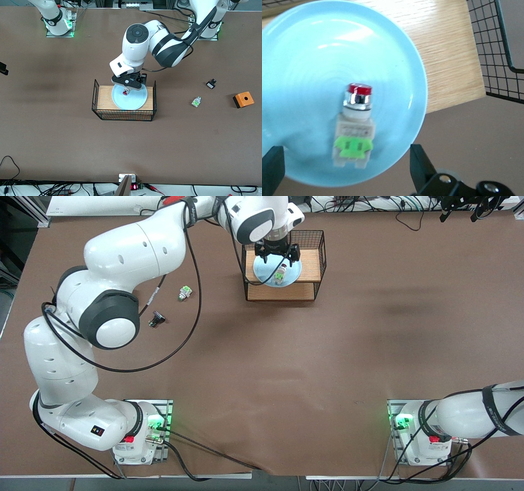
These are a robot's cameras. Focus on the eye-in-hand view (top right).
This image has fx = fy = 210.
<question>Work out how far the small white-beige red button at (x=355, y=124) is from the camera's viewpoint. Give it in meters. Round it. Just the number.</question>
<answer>0.20</answer>
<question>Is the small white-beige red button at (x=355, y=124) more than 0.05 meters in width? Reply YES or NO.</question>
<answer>NO.</answer>
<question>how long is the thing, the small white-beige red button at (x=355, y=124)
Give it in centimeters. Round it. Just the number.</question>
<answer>8</answer>
